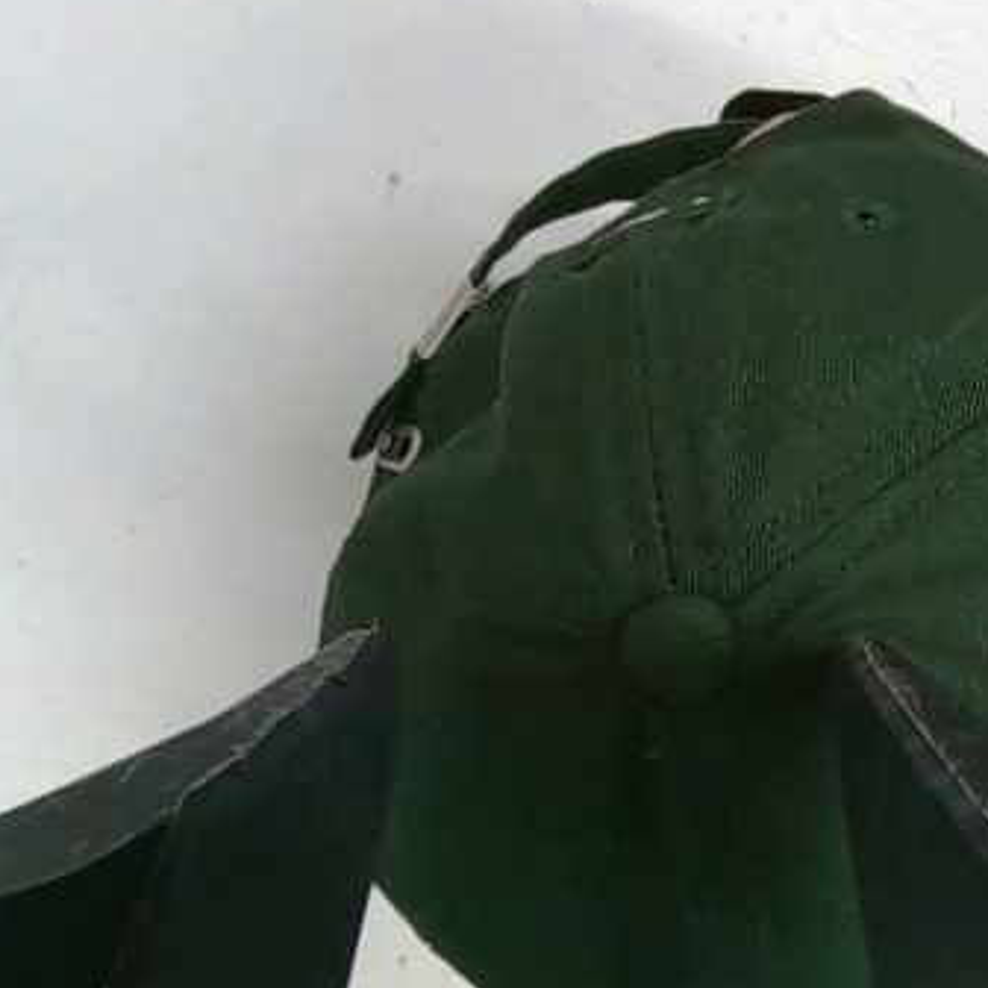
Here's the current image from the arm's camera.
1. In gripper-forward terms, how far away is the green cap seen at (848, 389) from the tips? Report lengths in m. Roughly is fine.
0.04 m
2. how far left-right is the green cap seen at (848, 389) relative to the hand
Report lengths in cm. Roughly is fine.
3 cm right
